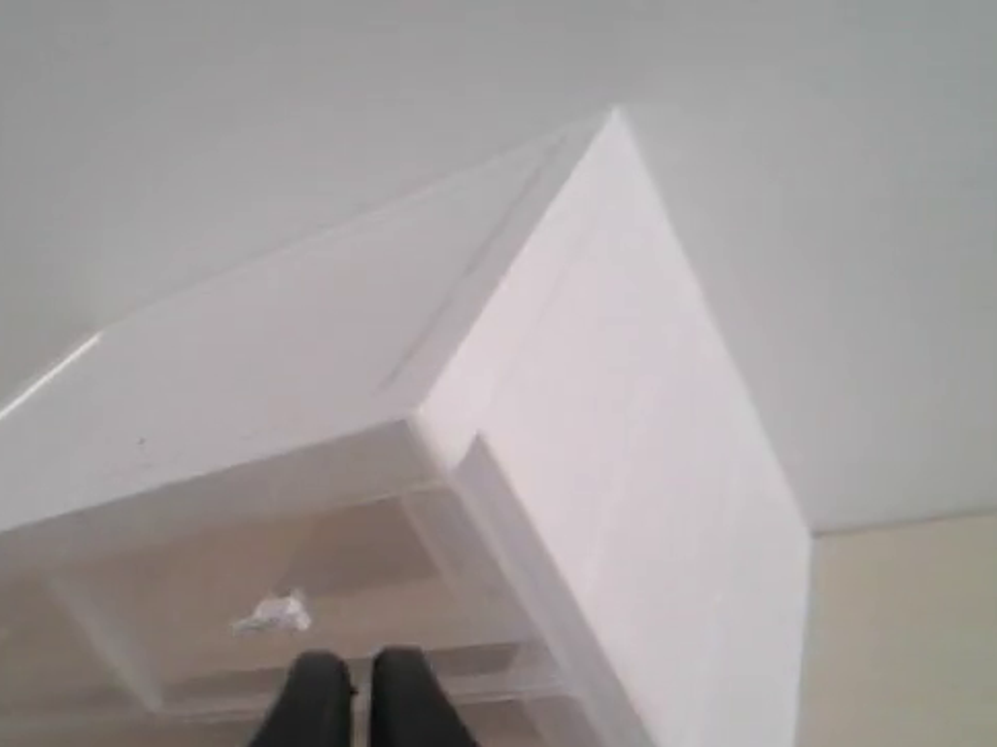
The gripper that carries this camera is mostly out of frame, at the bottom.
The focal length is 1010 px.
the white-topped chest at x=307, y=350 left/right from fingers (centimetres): left: 1.6
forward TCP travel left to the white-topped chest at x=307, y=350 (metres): 0.232
